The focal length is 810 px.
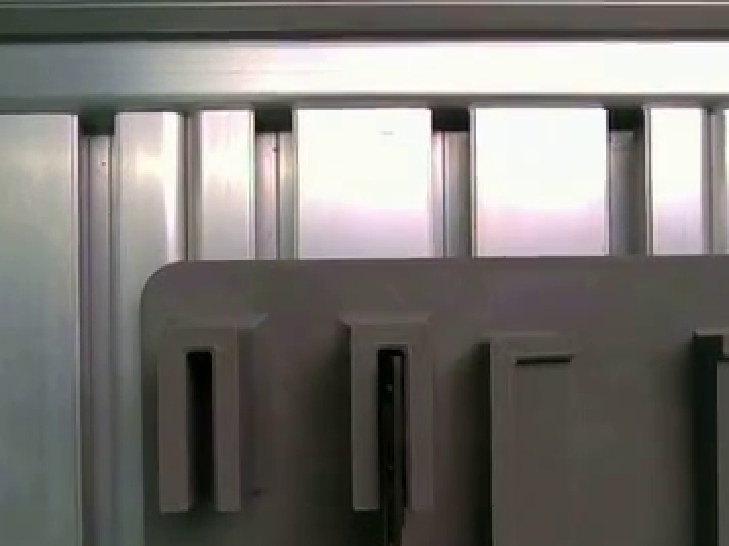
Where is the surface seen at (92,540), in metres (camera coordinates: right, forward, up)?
(-0.060, 0.173, -0.059)

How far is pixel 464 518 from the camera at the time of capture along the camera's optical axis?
0.171m

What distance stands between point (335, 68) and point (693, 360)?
101 mm

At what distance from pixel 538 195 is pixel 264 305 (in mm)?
66

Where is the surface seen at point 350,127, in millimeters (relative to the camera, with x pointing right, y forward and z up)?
(-3, 185, 32)

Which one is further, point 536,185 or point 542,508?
point 536,185

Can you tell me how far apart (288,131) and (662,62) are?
0.282 ft

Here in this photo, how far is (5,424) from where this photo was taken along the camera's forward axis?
0.175 m

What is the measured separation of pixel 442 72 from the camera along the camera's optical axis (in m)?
0.187

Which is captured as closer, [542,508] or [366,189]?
[542,508]

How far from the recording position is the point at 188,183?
183mm

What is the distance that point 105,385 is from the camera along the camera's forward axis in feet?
0.579

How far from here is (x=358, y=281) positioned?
176mm

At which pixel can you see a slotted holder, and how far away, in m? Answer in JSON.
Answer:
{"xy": [389, 389], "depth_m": 0.154}

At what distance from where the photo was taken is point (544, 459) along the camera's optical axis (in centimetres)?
16.4

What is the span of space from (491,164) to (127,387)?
95mm

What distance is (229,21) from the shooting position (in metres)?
0.186
